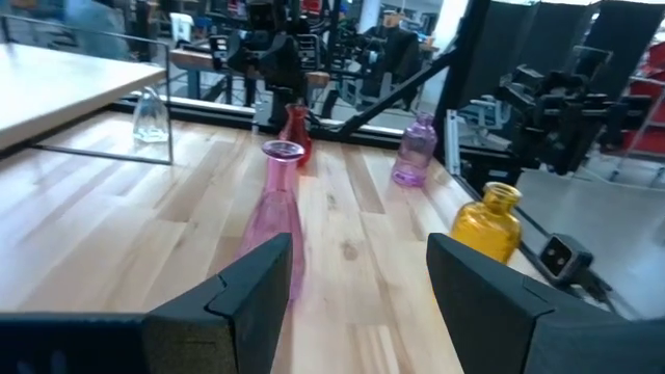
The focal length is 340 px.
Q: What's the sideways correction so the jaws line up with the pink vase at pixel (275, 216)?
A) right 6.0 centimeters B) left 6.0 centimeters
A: B
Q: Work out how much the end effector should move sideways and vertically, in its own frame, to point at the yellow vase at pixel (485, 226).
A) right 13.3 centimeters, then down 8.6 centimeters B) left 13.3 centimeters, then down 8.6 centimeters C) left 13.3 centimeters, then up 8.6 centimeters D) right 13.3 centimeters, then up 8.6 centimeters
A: A
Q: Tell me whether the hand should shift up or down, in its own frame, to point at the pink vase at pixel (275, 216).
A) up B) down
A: B
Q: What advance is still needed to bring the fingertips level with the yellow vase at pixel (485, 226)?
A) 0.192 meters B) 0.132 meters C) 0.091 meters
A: A
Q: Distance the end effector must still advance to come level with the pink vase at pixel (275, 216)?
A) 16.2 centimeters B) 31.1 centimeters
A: A
